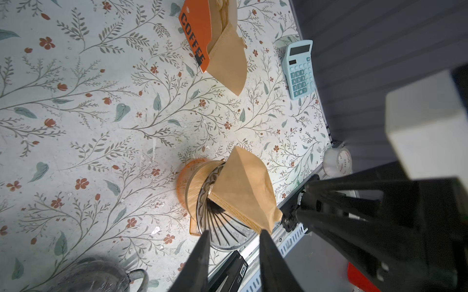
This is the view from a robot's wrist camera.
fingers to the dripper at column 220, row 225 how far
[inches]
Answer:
5.9 inches.
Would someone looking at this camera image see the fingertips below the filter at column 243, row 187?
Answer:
Yes.
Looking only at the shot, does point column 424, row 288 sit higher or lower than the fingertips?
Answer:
Lower.
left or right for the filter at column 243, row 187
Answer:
Right.
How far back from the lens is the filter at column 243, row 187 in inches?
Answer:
7.4 inches.
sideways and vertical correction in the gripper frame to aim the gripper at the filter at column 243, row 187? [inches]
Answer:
0.5 inches to the right, 1.4 inches down.
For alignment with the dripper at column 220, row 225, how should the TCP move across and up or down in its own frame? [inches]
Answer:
0.7 inches to the left, 4.3 inches down.
